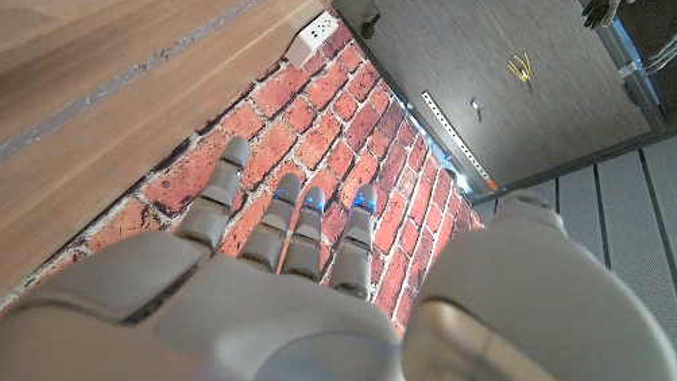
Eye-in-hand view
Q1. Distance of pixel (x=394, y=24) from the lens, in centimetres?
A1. 184.9 cm

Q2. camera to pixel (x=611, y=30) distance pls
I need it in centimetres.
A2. 151.4 cm

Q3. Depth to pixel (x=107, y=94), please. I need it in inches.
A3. 8.8 in

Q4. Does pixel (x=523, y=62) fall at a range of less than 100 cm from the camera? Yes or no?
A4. no

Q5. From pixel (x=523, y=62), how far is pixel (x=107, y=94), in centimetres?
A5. 201.3 cm

